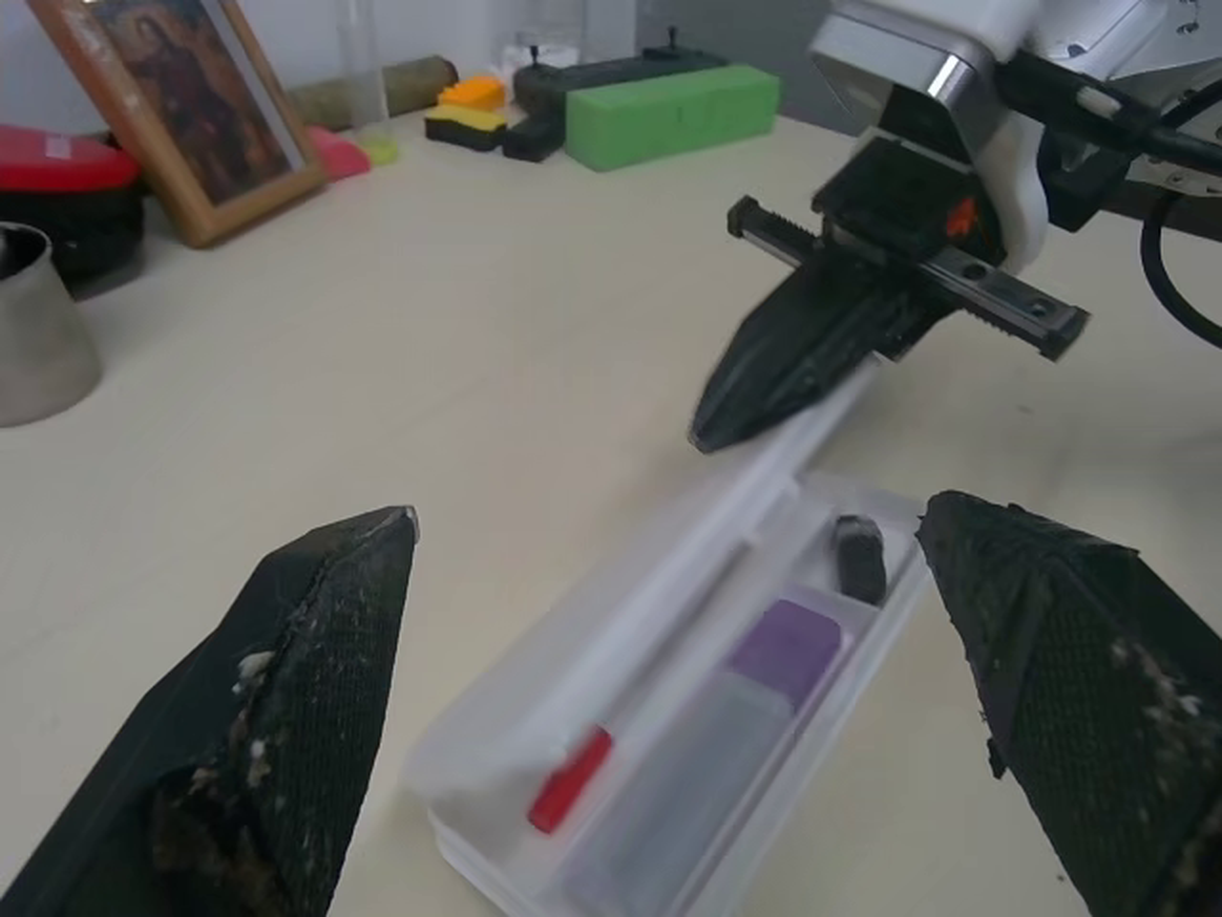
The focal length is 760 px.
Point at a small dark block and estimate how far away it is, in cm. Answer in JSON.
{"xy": [860, 558], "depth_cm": 27.3}
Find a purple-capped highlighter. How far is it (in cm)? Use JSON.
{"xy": [774, 648], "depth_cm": 25.9}
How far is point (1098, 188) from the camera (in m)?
0.23
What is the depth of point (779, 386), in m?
0.23
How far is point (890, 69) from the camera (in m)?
0.19
